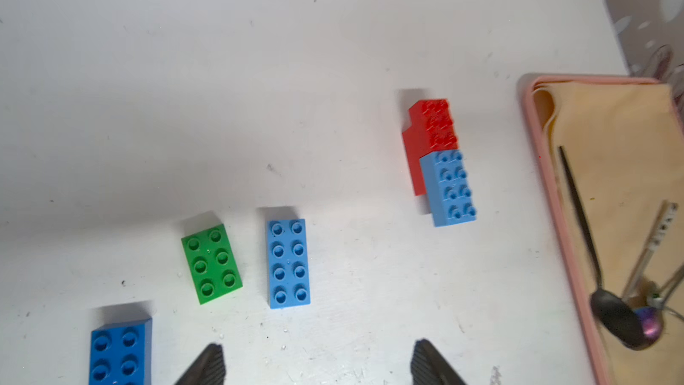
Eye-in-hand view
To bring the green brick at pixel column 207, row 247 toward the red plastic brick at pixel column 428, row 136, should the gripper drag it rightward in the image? Yes.
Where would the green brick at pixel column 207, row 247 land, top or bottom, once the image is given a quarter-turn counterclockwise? Bottom.
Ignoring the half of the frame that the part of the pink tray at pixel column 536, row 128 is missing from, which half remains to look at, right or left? Right.
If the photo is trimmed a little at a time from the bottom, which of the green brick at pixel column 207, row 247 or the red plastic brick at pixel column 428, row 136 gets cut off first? The green brick.
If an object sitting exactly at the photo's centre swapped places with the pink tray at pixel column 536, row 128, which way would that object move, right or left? Right.
